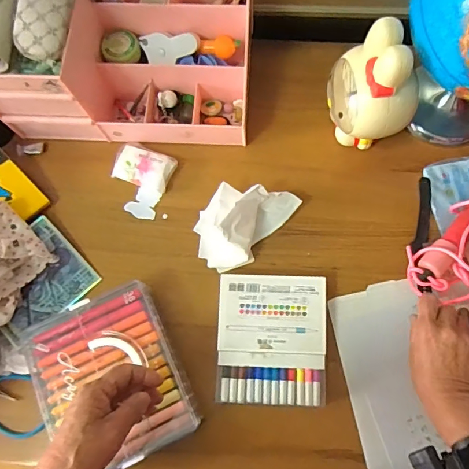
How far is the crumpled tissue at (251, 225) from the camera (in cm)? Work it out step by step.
Endpoints: (288, 191), (218, 272)
Actual span ≈ 14.8 cm
Span in pixels = √((288 − 218)² + (272 − 191)²) = 107 px
Focal length ≈ 420 px
Distance = focal length × actual span / span in pixels = 420 × 14.8 / 107 = 58.1 cm
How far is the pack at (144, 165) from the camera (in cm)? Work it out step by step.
Endpoints: (116, 157), (171, 176)
Actual span ≈ 8.9 cm
Span in pixels = √((171 − 116)² + (176 − 157)²) = 58 px
Distance = focal length × actual span / span in pixels = 420 × 8.9 / 58 = 64.4 cm
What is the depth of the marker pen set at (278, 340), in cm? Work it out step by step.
Endpoints: (271, 275), (271, 405)
Actual span ≈ 17.1 cm
Span in pixels = 405 − 275 = 130 px
Distance = focal length × actual span / span in pixels = 420 × 17.1 / 130 = 55.2 cm
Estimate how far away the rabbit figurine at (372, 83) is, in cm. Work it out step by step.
Endpoints: (373, 23), (372, 144)
Actual span ≈ 16.1 cm
Span in pixels = √((373 − 372)² + (144 − 23)²) = 121 px
Distance = focal length × actual span / span in pixels = 420 × 16.1 / 121 = 55.9 cm
